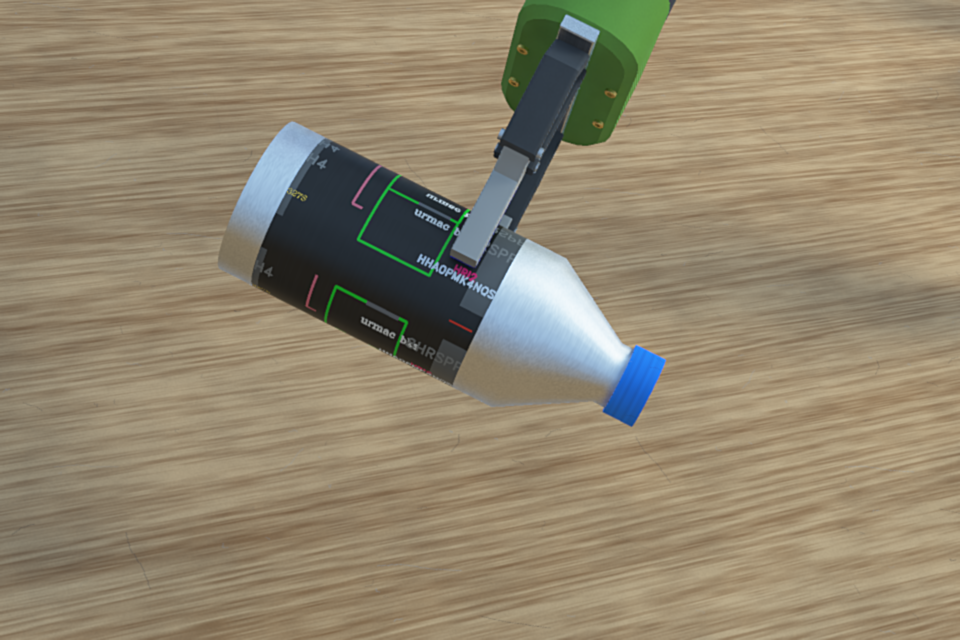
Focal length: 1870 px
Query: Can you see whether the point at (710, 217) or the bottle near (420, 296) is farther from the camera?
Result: The point at (710, 217) is farther.
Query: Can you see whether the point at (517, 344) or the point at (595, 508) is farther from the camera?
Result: The point at (595, 508) is farther.
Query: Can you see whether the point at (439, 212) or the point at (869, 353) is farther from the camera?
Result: The point at (869, 353) is farther.
